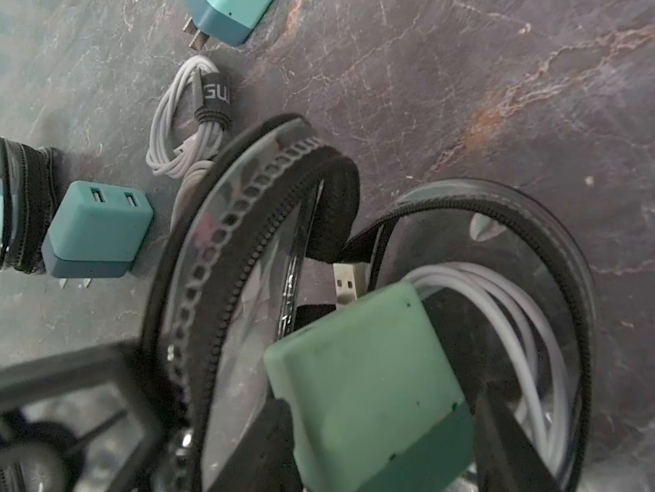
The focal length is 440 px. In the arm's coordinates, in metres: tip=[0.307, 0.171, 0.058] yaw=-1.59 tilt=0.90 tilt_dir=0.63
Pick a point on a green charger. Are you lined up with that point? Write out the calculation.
Green charger: at (357, 366)
Where the gripper would land, going straight down: (395, 427)
Offset right in the image ≈ -0.008 m
Offset up in the image ≈ 0.012 m
Image right, in the arm's axes = (cos(yaw), sin(yaw)) = (cos(-1.59), sin(-1.59)) = (-0.019, -1.000)
Image up, in the arm's axes = (-sin(yaw), cos(yaw)) = (1.000, -0.019)
Move = offset right × image right + offset up × image up = -0.008 × (-0.019, -1.000) + 0.012 × (1.000, -0.019) = (0.012, 0.008) m
Goal = tip + move = (0.307, 0.171) + (0.012, 0.008) = (0.319, 0.179) m
Length of the move = √(0.012² + 0.008²) = 0.014 m
Lined up (within 0.02 m)? 0.014 < 0.02, so yes
